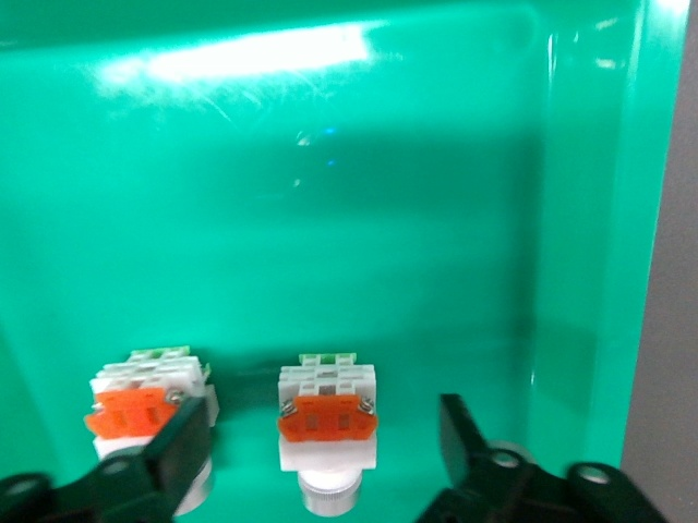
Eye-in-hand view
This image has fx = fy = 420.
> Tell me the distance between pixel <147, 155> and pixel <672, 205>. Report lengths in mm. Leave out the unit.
195
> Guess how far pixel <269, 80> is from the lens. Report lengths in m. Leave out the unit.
0.140
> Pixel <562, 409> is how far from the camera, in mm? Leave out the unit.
169
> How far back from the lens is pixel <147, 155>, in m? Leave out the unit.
0.147
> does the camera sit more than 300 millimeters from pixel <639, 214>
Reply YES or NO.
NO
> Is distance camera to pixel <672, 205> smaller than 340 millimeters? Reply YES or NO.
YES
